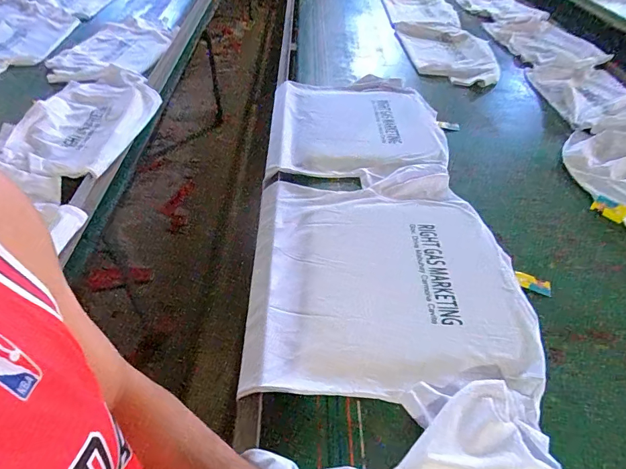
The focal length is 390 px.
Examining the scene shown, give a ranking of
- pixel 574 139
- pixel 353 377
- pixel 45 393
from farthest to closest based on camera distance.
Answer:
pixel 574 139, pixel 353 377, pixel 45 393

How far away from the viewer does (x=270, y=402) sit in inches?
23.34

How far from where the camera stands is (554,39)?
1625 millimetres

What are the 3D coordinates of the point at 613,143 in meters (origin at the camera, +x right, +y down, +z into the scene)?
(0.843, -0.257, 1.088)

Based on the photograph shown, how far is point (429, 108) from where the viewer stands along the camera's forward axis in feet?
4.018

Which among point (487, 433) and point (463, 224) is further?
point (463, 224)

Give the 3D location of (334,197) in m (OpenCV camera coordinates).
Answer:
(0.052, -0.088, 0.930)

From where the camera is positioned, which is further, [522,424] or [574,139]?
[574,139]

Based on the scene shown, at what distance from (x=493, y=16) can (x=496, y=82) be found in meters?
0.674

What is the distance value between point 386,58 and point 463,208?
892 mm

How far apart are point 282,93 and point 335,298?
2.770 ft

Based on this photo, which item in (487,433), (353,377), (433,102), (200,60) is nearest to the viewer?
(487,433)

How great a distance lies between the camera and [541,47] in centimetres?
160.9

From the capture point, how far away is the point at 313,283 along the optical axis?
0.745 meters

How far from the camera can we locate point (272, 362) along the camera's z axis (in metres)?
0.628

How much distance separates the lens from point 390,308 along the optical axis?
71.1cm

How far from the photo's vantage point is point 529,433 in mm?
551

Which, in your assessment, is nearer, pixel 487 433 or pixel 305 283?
pixel 487 433

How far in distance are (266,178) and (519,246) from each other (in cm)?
63.2

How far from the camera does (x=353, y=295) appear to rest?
2.395 feet

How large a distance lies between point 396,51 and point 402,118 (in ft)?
1.721

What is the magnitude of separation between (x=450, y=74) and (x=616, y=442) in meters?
1.188

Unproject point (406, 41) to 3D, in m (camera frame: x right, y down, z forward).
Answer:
(0.398, -0.824, 1.652)
